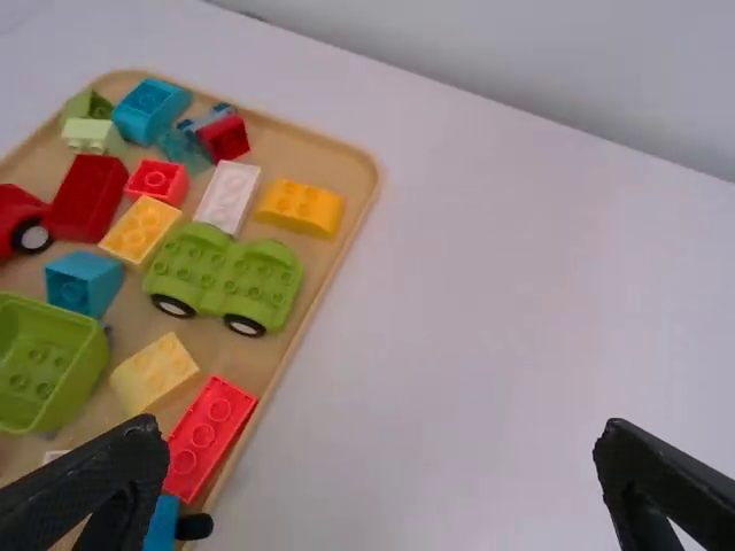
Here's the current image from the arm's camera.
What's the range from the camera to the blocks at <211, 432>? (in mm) 256 mm.
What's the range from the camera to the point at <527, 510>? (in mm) 262 mm.
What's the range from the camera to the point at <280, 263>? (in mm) 294 mm.
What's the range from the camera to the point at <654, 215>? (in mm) 375 mm.
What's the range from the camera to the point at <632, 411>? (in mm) 294 mm.
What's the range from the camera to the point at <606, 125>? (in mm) 426 mm.
